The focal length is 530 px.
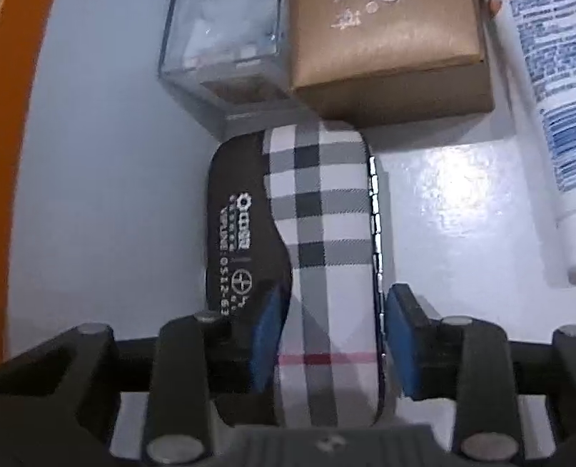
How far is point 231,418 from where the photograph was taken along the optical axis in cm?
17.3

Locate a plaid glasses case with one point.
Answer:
[322, 249]

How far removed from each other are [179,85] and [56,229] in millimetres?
71

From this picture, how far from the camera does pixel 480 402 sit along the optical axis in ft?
0.224

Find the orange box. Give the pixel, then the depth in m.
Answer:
(8, 85), 0.121 m

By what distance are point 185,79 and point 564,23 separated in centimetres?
12.9

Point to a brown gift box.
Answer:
(386, 15)

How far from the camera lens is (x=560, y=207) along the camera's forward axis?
5.76 inches

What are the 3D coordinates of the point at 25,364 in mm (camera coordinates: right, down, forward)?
(-43, 22, 79)

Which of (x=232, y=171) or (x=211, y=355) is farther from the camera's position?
(x=232, y=171)

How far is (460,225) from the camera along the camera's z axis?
17.4 centimetres

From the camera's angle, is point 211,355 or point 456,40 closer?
point 211,355

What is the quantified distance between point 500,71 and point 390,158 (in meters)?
0.052

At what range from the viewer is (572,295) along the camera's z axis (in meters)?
0.154

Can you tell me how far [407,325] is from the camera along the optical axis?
0.105 metres

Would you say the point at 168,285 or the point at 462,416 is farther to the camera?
the point at 168,285

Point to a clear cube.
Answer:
(230, 31)

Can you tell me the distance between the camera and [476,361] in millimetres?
80

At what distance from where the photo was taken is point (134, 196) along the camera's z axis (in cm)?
16.3

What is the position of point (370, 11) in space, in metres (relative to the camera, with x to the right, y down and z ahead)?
(0.025, -0.067, 0.150)

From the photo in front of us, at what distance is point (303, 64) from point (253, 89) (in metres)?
0.027
